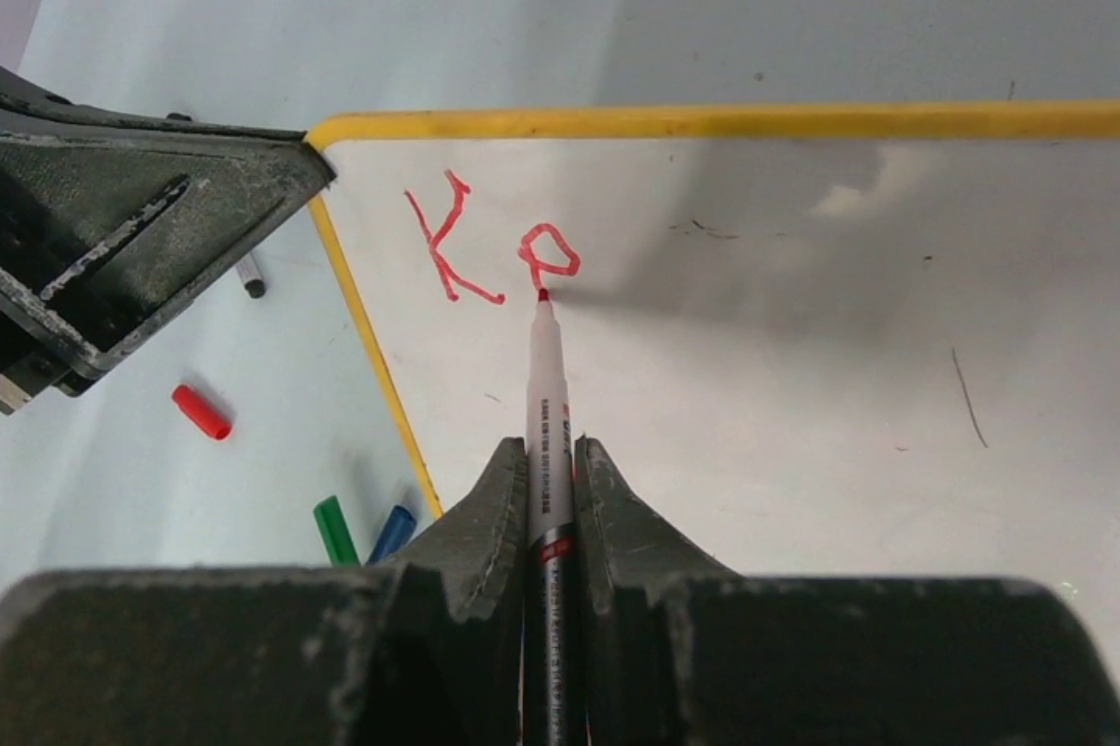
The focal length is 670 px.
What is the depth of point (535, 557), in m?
0.104
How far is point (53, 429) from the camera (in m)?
0.439
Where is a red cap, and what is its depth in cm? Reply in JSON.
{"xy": [206, 418], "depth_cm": 39.0}
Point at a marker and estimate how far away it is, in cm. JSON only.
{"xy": [554, 692], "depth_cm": 8.8}
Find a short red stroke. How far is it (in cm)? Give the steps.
Location: (540, 229)
Opposite edges: (534, 227), (558, 274)
Span in the image = √((558 − 534)² + (274 − 227)²) = 53 px
Physical span ≈ 1.4 cm
Depth = focal length × physical span ÷ span in the image = 670 × 1.4 ÷ 53 = 17.7 cm
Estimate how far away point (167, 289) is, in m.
0.188
